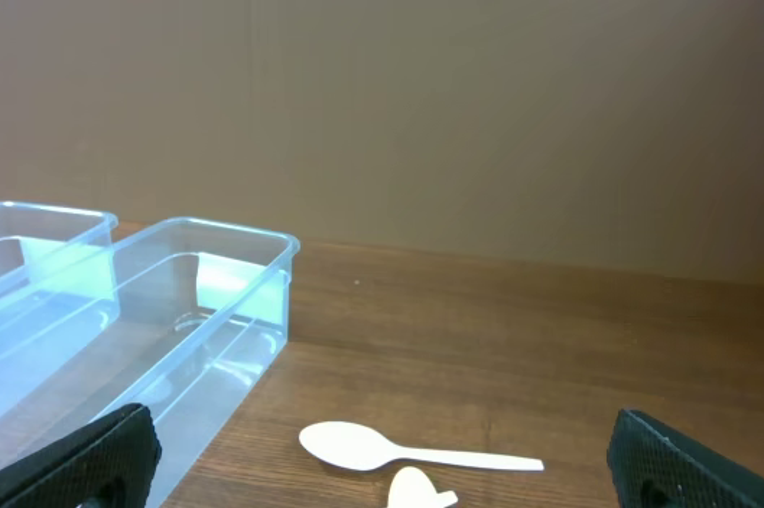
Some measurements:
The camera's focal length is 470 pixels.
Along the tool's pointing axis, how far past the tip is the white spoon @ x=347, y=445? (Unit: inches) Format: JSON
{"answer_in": 6.3}
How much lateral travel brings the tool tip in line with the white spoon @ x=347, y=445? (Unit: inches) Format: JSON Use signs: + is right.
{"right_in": -1.0}
